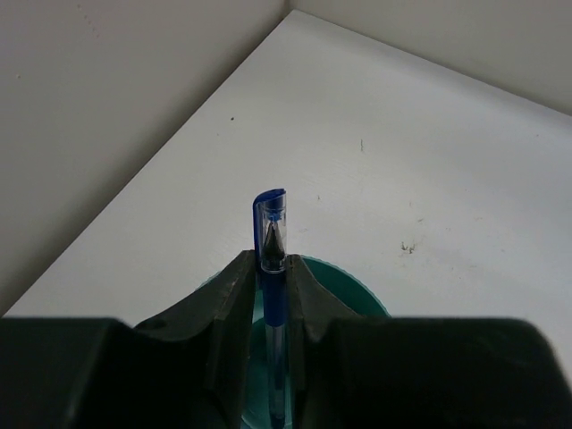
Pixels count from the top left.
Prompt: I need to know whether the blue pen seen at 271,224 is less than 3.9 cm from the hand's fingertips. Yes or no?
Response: yes

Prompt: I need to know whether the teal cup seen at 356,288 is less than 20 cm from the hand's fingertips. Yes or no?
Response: yes

